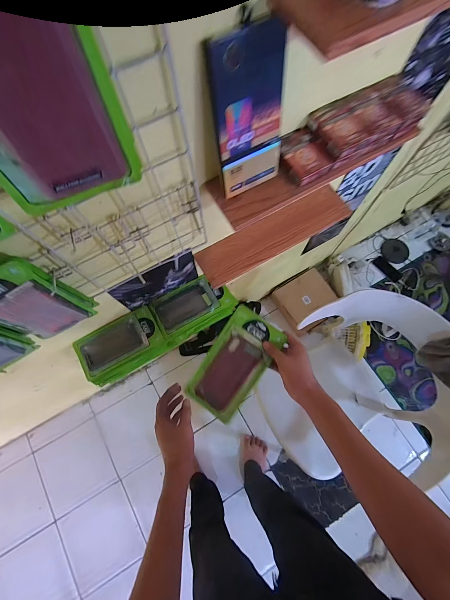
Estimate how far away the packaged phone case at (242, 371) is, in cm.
53.3
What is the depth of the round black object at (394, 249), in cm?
154.1
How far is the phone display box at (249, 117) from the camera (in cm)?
36.6
